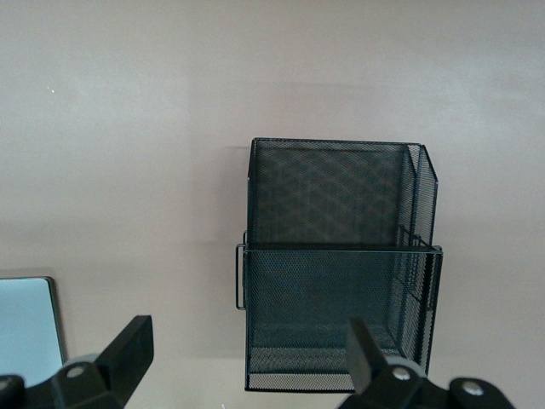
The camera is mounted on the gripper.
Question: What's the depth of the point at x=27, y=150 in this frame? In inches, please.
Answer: Roughly 20.6 inches.

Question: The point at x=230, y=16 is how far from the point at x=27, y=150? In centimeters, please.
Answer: Roughly 38.5 centimeters.

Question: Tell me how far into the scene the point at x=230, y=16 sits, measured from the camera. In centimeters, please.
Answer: I'd estimate 49.3 centimeters.

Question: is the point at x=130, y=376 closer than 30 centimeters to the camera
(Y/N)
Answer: Y

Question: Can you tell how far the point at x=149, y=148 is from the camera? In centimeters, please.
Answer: The camera is 52.7 centimeters from the point at x=149, y=148.

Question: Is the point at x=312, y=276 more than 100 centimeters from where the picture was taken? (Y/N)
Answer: N

